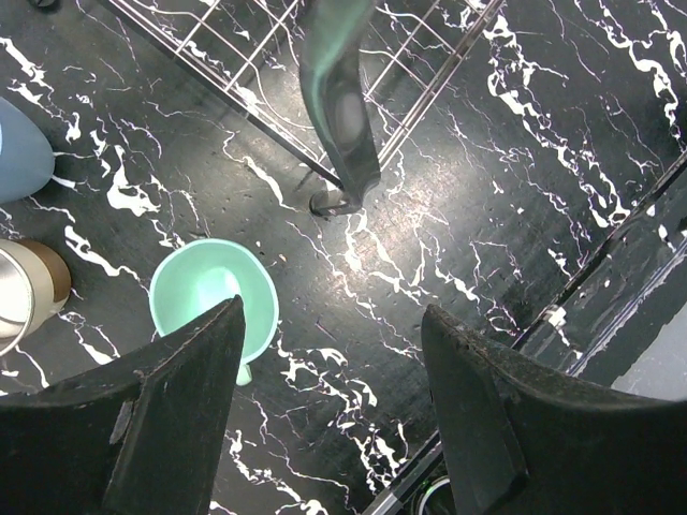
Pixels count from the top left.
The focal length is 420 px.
[request] Distance of the spot at pixel (247, 105) from the lens?
[reply] I'd say 34.8 cm.
[request] Let me know the depth of the spot at pixel (175, 297).
[reply] The camera is 31.7 cm from the spot at pixel (175, 297).
[request] Given the spot at pixel (663, 165) and the spot at pixel (390, 38), return the one closer to the camera.
[reply] Closer: the spot at pixel (390, 38)
[request] Need depth of the spot at pixel (312, 451) from the camera.
[reply] I'd say 38.8 cm.
[request] More than 100 cm between the camera and the spot at pixel (667, 179)? (yes/no)
[reply] No.
[request] How far away from the viewer does the spot at pixel (204, 189) sit?
[reply] Around 34.6 cm.
